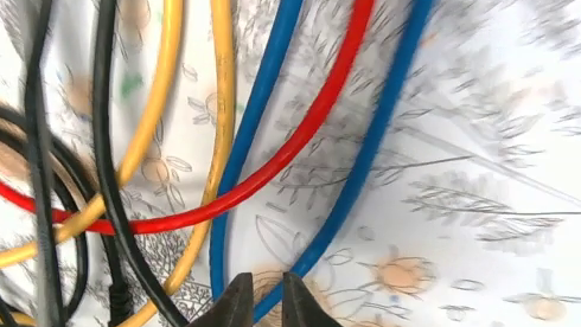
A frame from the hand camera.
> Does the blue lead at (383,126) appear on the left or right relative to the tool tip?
right
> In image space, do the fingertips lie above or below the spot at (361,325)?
above
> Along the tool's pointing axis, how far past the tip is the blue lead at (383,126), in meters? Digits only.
0.035
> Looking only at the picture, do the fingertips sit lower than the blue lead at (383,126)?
yes
